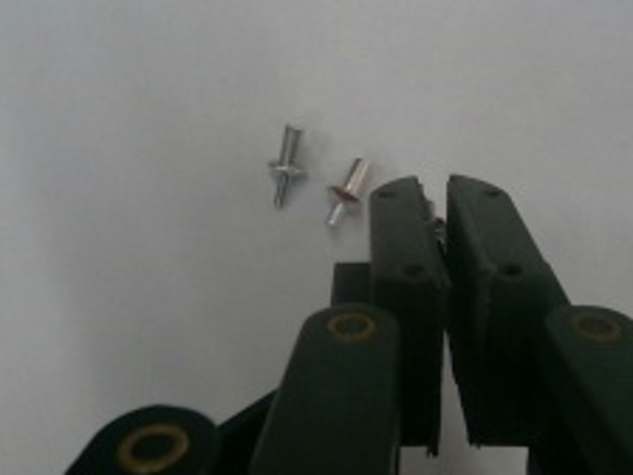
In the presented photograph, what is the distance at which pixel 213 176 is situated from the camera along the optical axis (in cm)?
15.1

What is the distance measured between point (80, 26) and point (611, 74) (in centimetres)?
13.5

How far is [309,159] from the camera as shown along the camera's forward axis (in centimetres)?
14.6

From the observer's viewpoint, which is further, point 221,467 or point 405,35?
point 405,35

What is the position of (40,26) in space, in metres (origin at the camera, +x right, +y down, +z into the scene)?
(-0.074, -0.057, 0.170)

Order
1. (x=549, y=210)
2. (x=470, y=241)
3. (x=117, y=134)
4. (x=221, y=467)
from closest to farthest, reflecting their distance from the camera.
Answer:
(x=221, y=467)
(x=470, y=241)
(x=549, y=210)
(x=117, y=134)

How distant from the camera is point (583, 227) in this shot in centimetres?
12.8

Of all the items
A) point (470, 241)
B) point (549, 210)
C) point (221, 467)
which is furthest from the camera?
point (549, 210)

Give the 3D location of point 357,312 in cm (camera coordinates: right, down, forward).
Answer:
(0.5, 0.9, 7.6)

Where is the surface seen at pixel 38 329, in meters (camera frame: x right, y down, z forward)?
(-0.067, 0.022, 0.157)

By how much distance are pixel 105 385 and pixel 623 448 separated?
12.5 cm

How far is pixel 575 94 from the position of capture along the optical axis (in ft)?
0.435

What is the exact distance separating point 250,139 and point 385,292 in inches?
3.25

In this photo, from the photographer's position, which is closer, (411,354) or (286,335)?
(411,354)

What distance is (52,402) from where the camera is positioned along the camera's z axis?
154 mm

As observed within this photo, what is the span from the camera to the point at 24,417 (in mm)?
155

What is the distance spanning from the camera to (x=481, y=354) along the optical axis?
0.077 m

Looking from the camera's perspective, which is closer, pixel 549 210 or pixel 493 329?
pixel 493 329

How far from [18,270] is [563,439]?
138 mm

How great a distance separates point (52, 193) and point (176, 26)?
0.173 ft

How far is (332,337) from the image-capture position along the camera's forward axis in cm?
7.1

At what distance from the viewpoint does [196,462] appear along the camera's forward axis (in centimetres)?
5.8

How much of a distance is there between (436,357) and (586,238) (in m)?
0.067
